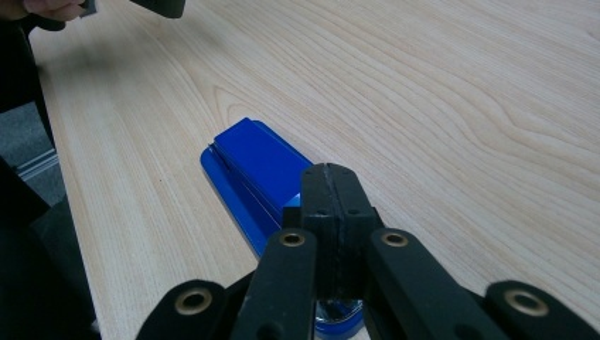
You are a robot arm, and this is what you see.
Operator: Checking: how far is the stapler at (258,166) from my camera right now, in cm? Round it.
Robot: About 16cm
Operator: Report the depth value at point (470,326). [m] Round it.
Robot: About 0.05m
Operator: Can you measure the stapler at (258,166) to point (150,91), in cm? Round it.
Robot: About 16cm
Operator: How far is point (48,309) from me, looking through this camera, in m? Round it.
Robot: About 0.19m
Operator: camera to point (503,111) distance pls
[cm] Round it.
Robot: About 19cm
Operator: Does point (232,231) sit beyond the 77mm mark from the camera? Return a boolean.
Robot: True
